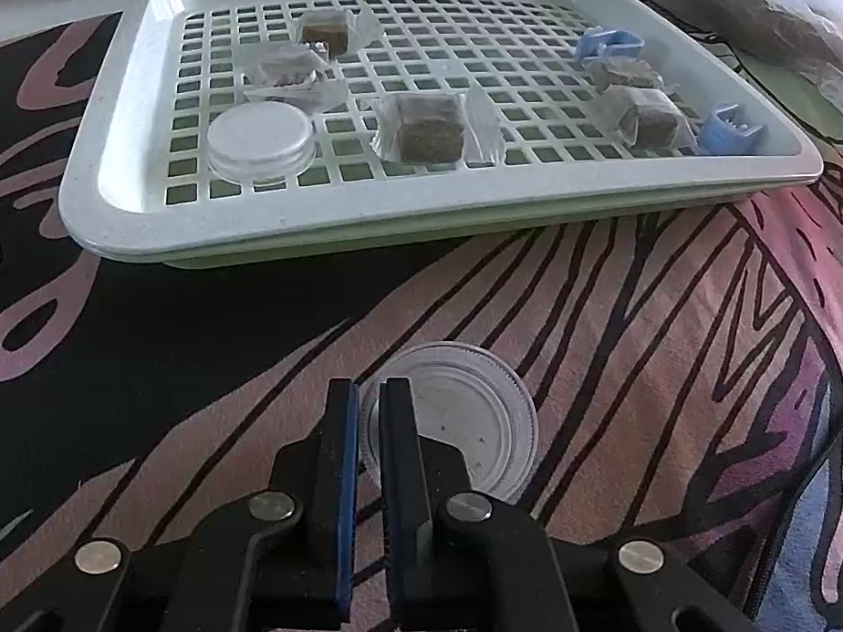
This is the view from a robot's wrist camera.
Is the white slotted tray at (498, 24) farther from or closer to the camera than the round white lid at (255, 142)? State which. farther
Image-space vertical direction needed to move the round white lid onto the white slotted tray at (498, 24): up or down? up
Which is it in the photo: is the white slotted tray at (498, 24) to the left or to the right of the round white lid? right
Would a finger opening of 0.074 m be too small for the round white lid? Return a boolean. false
